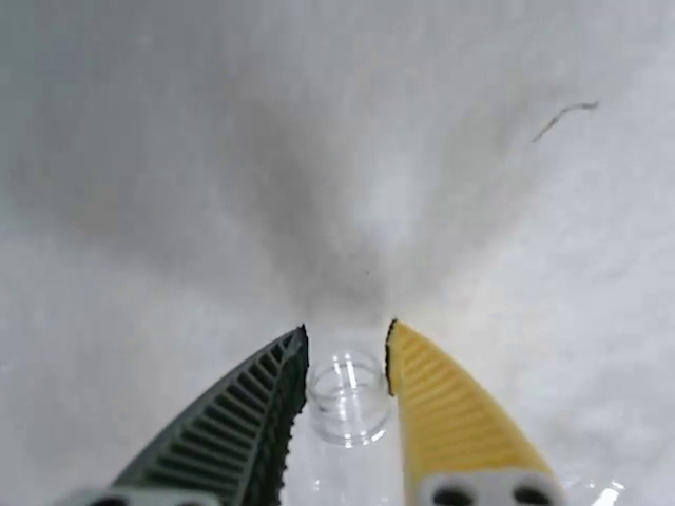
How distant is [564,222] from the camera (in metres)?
0.121

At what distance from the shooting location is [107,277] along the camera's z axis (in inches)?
5.06

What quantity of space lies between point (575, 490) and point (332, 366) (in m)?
0.103

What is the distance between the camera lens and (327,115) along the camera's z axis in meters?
0.108

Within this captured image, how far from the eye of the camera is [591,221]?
0.121 meters

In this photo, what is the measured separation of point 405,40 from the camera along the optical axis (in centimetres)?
10.1

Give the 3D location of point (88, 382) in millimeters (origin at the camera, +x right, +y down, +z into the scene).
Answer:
(-76, 39, 146)

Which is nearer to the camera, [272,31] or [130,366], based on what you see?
[272,31]

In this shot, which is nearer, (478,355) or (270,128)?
(270,128)

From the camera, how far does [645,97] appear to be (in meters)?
0.106

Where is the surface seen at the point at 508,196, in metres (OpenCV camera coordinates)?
(0.042, -0.014, 0.117)

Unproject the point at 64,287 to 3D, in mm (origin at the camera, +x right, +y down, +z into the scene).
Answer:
(-74, 9, 130)

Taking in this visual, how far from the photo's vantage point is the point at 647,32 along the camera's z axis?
0.327ft

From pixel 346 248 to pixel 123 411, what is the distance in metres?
0.092

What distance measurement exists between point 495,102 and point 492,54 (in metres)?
0.010

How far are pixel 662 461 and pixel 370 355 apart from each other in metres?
0.112

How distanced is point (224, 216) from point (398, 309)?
54 millimetres

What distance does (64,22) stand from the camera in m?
0.099

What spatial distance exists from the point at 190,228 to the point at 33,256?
0.043 meters

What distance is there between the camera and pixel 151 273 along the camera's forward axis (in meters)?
0.128
